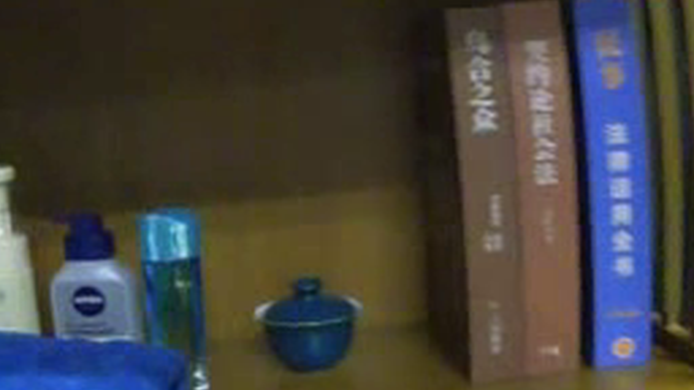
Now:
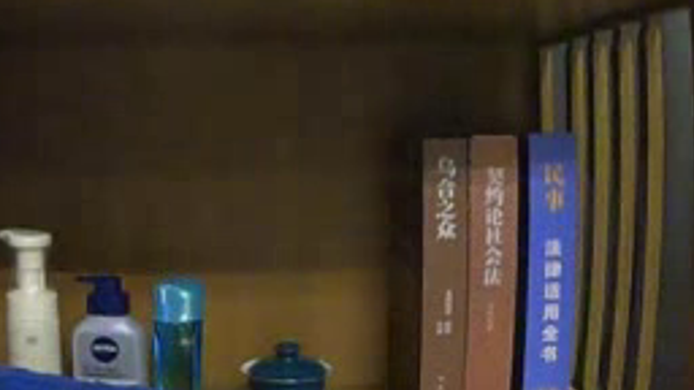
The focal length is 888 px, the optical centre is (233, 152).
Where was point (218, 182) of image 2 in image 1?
[212, 99]
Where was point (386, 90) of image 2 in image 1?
out of view
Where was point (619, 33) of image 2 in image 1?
out of view
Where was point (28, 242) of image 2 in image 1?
out of view
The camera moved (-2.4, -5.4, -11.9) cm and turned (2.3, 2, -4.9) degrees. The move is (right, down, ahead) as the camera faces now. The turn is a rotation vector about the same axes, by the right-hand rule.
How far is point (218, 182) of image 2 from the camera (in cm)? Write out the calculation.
Match in image 1: (212, 99)
Lens distortion: too large to triangulate
Depth ≈ 81.9 cm
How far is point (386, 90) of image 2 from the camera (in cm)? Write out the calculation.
Match in image 1: out of view, so can't triangulate
Depth ≈ 82.2 cm
